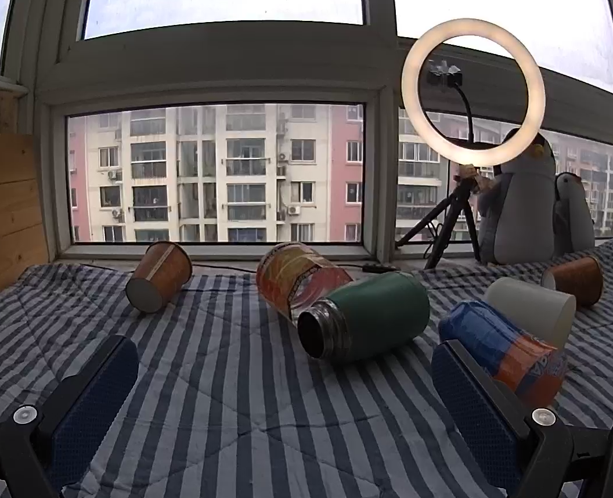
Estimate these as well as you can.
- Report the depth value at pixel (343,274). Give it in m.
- It's 0.380 metres away.
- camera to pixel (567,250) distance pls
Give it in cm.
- The camera is 66.4 centimetres from pixel (567,250).
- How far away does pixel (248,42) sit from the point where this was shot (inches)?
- 22.3 inches from the camera.
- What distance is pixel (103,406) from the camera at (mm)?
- I'd say 79 millimetres.
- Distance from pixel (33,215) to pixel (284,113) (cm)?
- Straight line: 54.9 centimetres.
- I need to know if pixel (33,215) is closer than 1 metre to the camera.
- yes
